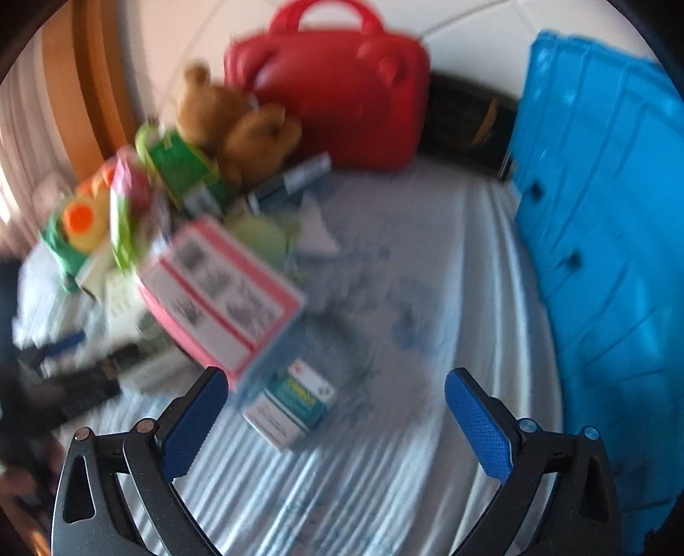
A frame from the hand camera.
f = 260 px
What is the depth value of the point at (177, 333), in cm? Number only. 16
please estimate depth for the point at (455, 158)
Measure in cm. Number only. 42
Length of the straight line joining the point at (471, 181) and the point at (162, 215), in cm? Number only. 46
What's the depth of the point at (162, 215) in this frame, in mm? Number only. 194
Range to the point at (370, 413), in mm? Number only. 190
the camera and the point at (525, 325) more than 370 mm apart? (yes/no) No.
